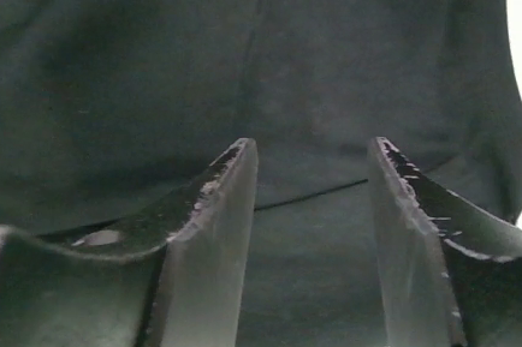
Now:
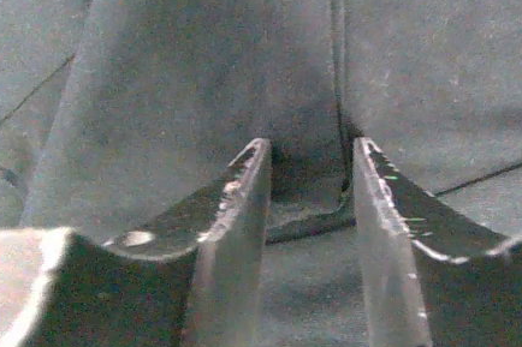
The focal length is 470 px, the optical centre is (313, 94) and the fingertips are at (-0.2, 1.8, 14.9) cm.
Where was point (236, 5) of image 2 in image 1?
[178, 25]
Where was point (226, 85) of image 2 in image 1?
[149, 84]
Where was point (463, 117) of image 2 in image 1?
[320, 145]
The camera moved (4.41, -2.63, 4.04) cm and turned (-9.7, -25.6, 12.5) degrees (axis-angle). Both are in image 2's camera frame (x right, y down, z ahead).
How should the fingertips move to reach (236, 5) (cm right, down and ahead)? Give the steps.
Match in image 1: (178, 25)
Lens distortion: small
Without the rotation = (178, 25) rotated by (9.7, 25.6, -12.5) degrees = (369, -48)
Disparity in x = 369 - 236 = 133 px
Pixels from centre = 369 - 313 = 56 px
Depth = (focal length * move right - pixels from centre * move ahead) / disparity = (470 * 4.41 - 56 * 4.04) / 133 = (2072.7 - 226.24) / 133 = 1846.46 / 133 = 13.9 cm
Right of the camera = (x - centre x) * depth / focal length = (236 - 313) * 13.9 / 470 = -2.3 cm
Down from the camera = (y - centre y) * depth / focal length = (5 - 94) * 13.9 / 470 = -2.6 cm
Offset = (right, down, depth) - fingertips = (-2.3, -2.6, 13.9) - (-0.2, 1.8, 14.9) = (-2.1, -4.4, -1.0) cm
Would the fingertips close on that exact spot? no
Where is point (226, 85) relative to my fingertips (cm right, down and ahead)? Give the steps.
Match in image 1: (149, 84)
Lens distortion: small
Without the rotation = (149, 84) rotated by (9.7, 25.6, -12.5) degrees = (357, 17)
Disparity in x = 357 - 226 = 131 px
Pixels from centre = 357 - 313 = 44 px
Depth = (focal length * move right - pixels from centre * move ahead) / disparity = (470 * 4.41 - 44 * 4.04) / 131 = (2072.7 - 177.76) / 131 = 1894.94 / 131 = 14.5 cm
Right of the camera = (x - centre x) * depth / focal length = (226 - 313) * 14.5 / 470 = -2.7 cm
Down from the camera = (y - centre y) * depth / focal length = (85 - 94) * 14.5 / 470 = -0.3 cm
Offset = (right, down, depth) - fingertips = (-2.7, -0.3, 14.5) - (-0.2, 1.8, 14.9) = (-2.5, -2.1, -0.4) cm
Would the fingertips close on that exact spot? maybe
